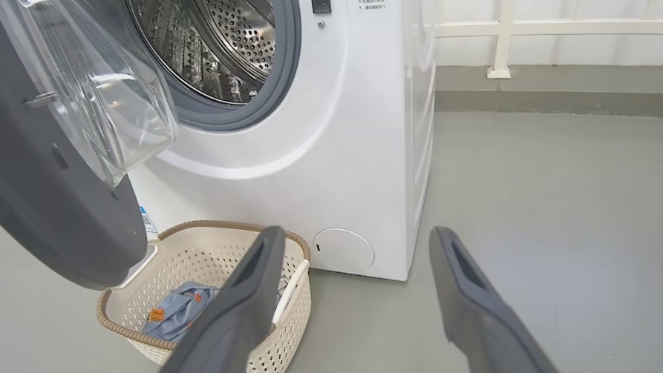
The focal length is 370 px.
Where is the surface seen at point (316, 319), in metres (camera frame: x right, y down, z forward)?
(-0.024, 0.213, 0.591)

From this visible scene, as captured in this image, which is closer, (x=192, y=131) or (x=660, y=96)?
(x=192, y=131)

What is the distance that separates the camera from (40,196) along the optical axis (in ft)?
0.76

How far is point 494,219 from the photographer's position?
72.3 centimetres

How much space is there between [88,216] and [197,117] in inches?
12.65

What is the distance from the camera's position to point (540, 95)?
3.423 ft

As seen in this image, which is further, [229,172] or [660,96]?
[660,96]

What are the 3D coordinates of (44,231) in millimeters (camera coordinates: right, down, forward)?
(-182, 29, 235)

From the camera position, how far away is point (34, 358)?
0.61m

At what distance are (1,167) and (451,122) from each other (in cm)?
104.2

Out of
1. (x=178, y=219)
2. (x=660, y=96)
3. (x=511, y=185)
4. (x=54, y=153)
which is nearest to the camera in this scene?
(x=54, y=153)

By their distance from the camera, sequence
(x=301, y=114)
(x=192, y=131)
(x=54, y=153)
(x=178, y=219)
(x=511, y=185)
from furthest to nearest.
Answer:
(x=511, y=185) > (x=178, y=219) > (x=192, y=131) > (x=301, y=114) > (x=54, y=153)

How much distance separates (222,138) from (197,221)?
0.530ft

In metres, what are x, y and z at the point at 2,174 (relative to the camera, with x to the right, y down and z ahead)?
(-0.192, -0.007, 0.214)

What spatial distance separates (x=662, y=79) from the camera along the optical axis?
0.99m

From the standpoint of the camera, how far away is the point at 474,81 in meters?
1.13

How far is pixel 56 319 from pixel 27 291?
136 mm

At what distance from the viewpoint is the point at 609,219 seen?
678mm

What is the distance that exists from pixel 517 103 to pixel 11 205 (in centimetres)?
116.5

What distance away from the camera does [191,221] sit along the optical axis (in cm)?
63.1

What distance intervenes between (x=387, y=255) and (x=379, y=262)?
0.02 m

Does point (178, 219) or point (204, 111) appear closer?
point (204, 111)

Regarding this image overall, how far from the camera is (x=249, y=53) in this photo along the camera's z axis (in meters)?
0.78
